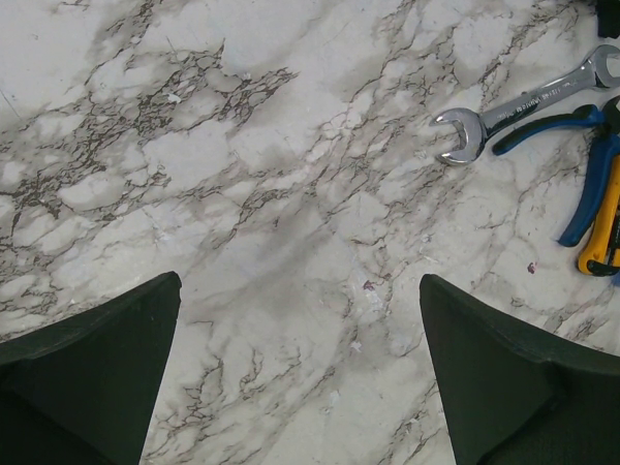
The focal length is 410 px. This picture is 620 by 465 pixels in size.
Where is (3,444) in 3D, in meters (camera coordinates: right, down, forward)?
(-0.051, 0.035, 0.068)

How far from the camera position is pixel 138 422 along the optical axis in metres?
0.116

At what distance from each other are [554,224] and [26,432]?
0.392m

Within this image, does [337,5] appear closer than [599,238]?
Yes

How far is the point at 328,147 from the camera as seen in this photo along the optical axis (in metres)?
0.309

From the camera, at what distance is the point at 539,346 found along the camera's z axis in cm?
8.1

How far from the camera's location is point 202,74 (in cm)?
28.9

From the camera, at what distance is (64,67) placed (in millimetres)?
268

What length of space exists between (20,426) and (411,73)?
33.4 cm

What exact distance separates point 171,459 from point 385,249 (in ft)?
0.690

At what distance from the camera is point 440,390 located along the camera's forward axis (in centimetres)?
12.4

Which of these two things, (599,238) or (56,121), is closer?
(56,121)

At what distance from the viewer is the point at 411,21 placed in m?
0.332

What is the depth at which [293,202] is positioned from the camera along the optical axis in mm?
300

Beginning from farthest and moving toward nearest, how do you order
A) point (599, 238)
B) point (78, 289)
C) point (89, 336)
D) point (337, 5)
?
point (599, 238)
point (337, 5)
point (78, 289)
point (89, 336)

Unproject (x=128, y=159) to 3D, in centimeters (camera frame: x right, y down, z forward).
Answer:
(-12.3, -4.9, 27.4)

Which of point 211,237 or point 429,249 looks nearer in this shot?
point 211,237

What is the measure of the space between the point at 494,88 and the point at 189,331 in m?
0.318

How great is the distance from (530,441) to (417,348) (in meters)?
0.253

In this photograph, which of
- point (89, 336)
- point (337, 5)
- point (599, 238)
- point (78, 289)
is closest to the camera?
point (89, 336)

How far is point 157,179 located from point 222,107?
6.9 centimetres

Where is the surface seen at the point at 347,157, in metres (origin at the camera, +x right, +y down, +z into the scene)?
(0.029, -0.058, 0.312)

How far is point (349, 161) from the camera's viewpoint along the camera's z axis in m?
0.312
